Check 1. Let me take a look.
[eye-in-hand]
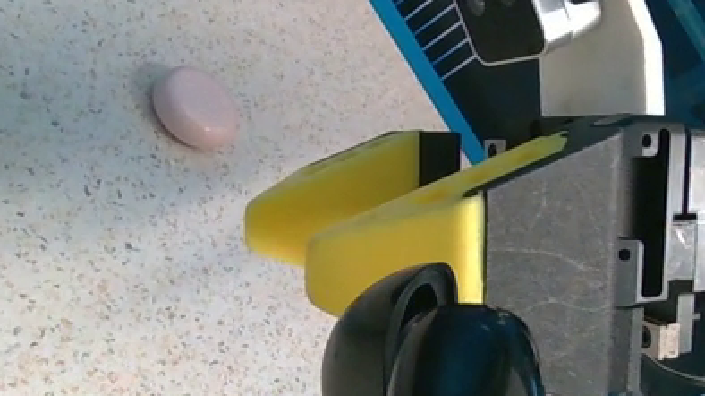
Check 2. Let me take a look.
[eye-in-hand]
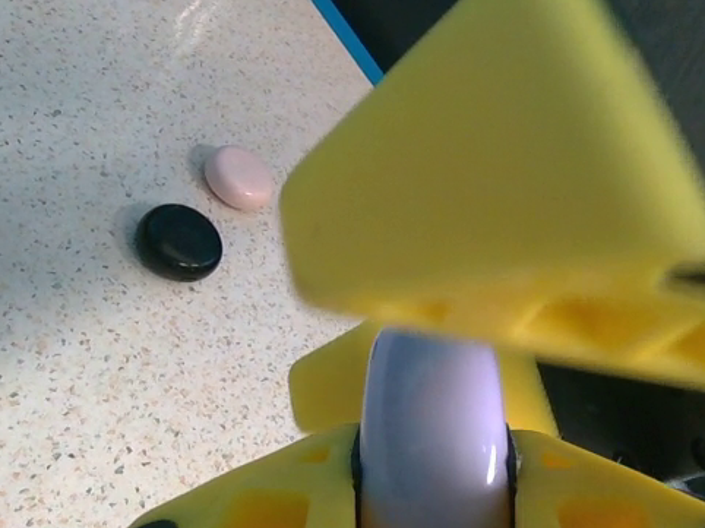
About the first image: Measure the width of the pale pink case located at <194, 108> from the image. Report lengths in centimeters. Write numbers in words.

five centimetres

